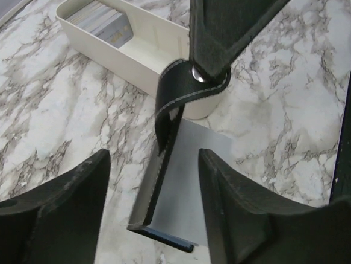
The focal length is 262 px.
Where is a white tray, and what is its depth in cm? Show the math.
Position in the image: (151, 55)
Opposite edges: (102, 66), (138, 7)
Size in pixels = √((138 − 102)² + (66 − 7)²) = 69 px
Physical size ≈ 12.0 cm
Depth = focal length × physical size ÷ size in pixels = 262 × 12.0 ÷ 69 = 45.6 cm
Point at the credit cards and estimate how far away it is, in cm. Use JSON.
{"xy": [100, 19], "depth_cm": 48.0}
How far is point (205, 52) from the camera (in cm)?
10.3
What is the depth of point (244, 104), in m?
0.426
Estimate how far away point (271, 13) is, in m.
0.102
